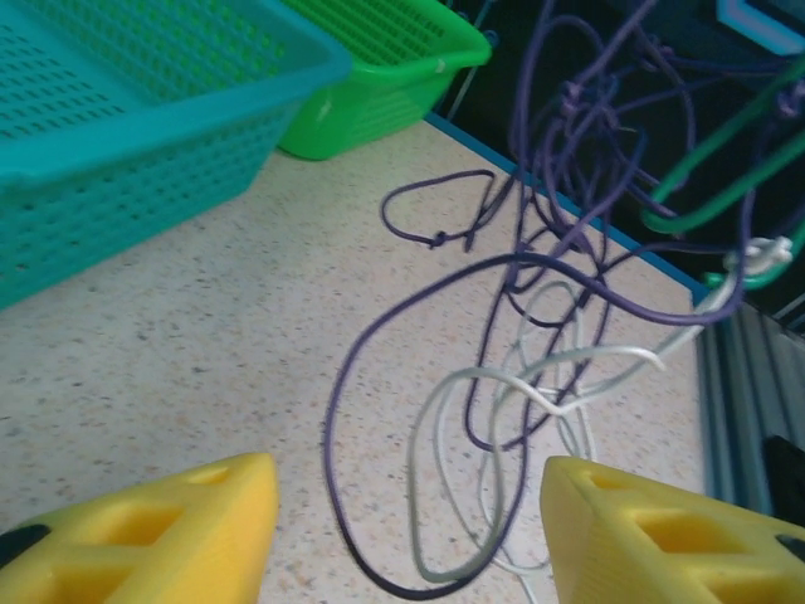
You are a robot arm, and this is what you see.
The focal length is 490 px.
The left/right gap between the gripper fingers and the small knot at pixel (440, 238) measures 1 in right.
Only counting the approach direction, the teal basket at pixel (118, 151) is forward of the fingertip plane by 4 in.
Depth-wise, along the approach, the small knot at pixel (440, 238) lies in front of the fingers by 12 in.
